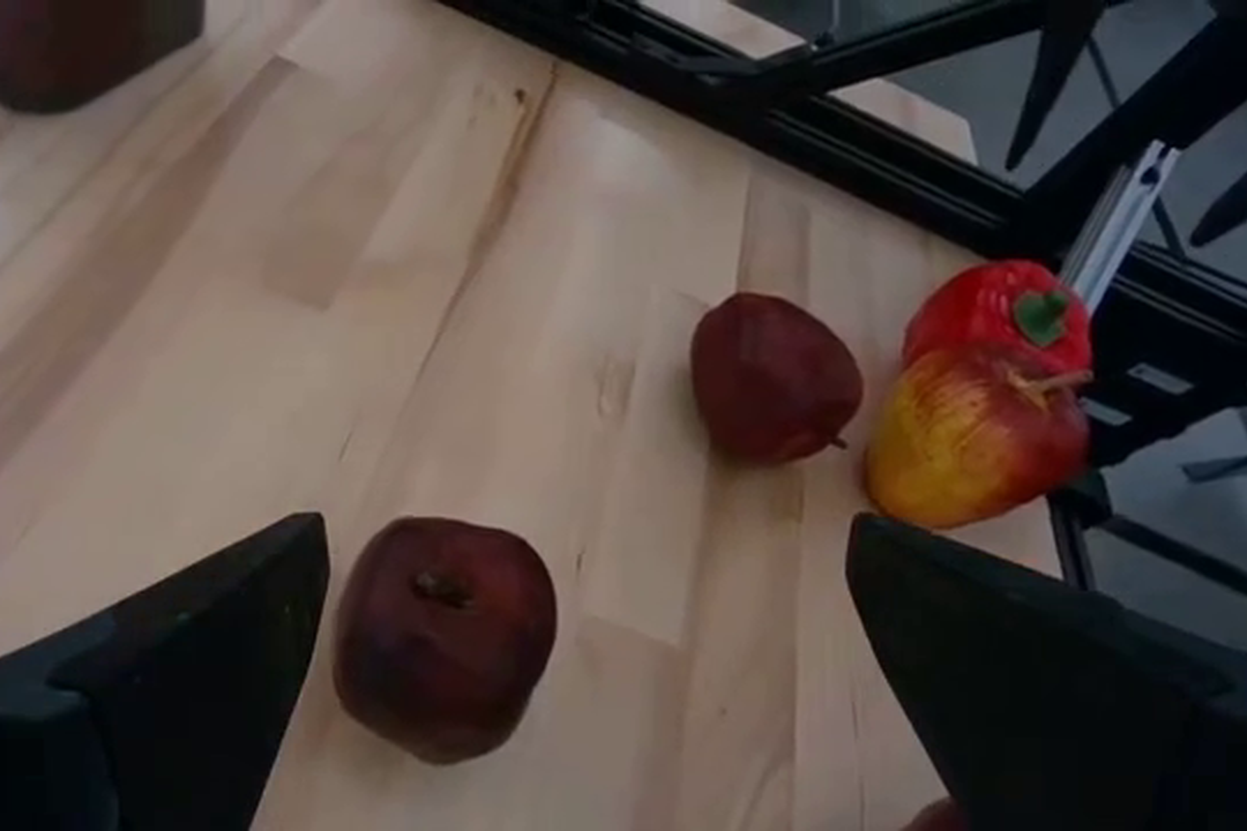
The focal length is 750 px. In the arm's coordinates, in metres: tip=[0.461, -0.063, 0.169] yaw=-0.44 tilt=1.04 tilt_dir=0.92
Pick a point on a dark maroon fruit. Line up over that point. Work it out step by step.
Dark maroon fruit: at (444, 665)
Where the gripper would land: (432, 738)
Error right in the picture: about -0.001 m
Error up in the picture: about 0.014 m
Picture right, in the arm's axes = (cos(yaw), sin(yaw)) = (cos(-0.44), sin(-0.44)) = (0.905, -0.426)
Picture up, in the arm's axes = (-sin(yaw), cos(yaw)) = (0.426, 0.905)
Move = error right * picture right + error up * picture up = -0.001 * (0.905, -0.426) + 0.014 * (0.426, 0.905) = (0.005, 0.013) m
Goal = tip + move = (0.461, -0.063) + (0.005, 0.013) = (0.466, -0.050) m
Distance to move = sqrt(0.005^2 + 0.013^2) = 0.014 m
Lined up to begin with (within 0.02 m)? 0.014 < 0.02, so yes
